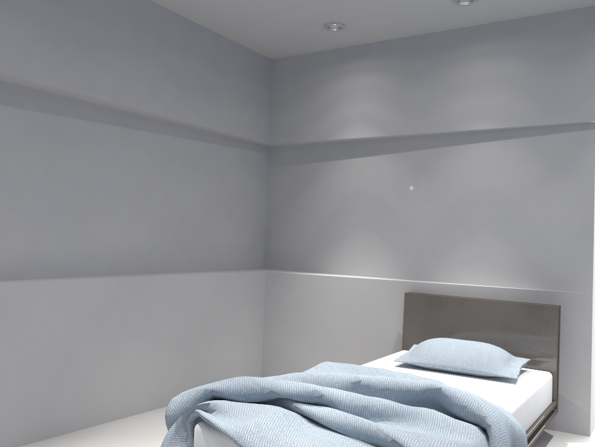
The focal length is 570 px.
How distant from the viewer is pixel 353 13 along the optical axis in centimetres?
391

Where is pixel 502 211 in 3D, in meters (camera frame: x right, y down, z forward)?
(1.43, -0.08, 3.95)

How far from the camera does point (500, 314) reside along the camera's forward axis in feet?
12.2

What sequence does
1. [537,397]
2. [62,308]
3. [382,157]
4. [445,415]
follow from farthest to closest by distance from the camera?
[382,157], [62,308], [537,397], [445,415]

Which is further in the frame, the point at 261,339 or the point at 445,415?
the point at 261,339

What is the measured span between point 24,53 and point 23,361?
168 centimetres

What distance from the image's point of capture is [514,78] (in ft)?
12.8

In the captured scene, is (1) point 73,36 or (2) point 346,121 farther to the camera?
(2) point 346,121

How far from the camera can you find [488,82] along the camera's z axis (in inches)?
157

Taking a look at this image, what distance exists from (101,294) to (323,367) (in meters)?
1.45

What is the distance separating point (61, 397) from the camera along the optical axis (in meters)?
3.33

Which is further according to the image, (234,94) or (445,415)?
(234,94)

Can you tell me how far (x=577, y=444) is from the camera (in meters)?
3.45

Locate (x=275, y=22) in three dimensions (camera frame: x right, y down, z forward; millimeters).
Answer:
(-157, -1462, 4145)

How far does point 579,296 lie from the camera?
3.65m

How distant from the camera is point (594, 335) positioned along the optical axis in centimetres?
372

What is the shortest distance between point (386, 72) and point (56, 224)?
2.63 meters

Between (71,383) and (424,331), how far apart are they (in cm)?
231

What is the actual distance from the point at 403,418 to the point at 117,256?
2.29 m

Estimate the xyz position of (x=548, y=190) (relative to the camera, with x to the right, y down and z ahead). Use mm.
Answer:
(1676, -223, 3788)

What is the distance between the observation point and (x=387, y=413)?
2.28m

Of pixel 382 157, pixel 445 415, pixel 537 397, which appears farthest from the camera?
pixel 382 157

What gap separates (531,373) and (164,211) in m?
2.66
